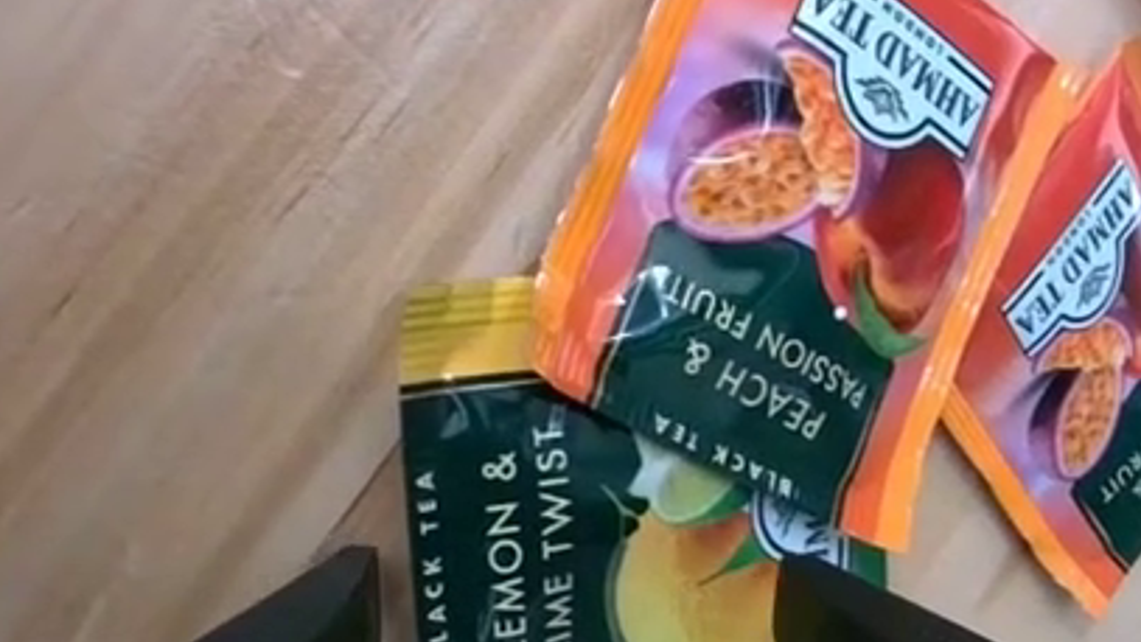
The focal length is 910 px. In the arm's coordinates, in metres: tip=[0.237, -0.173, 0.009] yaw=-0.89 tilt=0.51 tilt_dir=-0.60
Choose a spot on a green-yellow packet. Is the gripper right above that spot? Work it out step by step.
Green-yellow packet: pixel (598, 550)
Going straight down, the gripper lands at: (572, 585)
Offset right in the picture: about 0.005 m
Offset up in the picture: about 0.004 m
Picture right, in the arm's axes = (cos(yaw), sin(yaw)) = (cos(-0.89), sin(-0.89)) = (0.629, -0.777)
Picture up, in the arm's axes = (-sin(yaw), cos(yaw)) = (0.777, 0.629)
Move = offset right * picture right + offset up * picture up = 0.005 * (0.629, -0.777) + 0.004 * (0.777, 0.629) = (0.006, -0.001) m
Target = tip + move = (0.237, -0.173) + (0.006, -0.001) = (0.243, -0.174) m
Length of the move = sqrt(0.006^2 + (-0.001)^2) = 0.006 m
Lined up (within 0.02 m)? 0.006 < 0.02, so yes
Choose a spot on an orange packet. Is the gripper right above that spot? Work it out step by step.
Orange packet: pixel (839, 110)
Going straight down, the gripper lands at: (572, 585)
Offset right in the picture: about 0.037 m
Offset up in the picture: about 0.059 m
Picture right, in the arm's axes = (cos(yaw), sin(yaw)) = (cos(-0.89), sin(-0.89)) = (0.629, -0.777)
Picture up, in the arm's axes = (-sin(yaw), cos(yaw)) = (0.777, 0.629)
Move = offset right * picture right + offset up * picture up = 0.037 * (0.629, -0.777) + 0.059 * (0.777, 0.629) = (0.069, 0.008) m
Target = tip + move = (0.237, -0.173) + (0.069, 0.008) = (0.306, -0.165) m
Length of the move = sqrt(0.069^2 + 0.008^2) = 0.069 m
Lined up (within 0.02 m)? 0.069 >= 0.02, so no
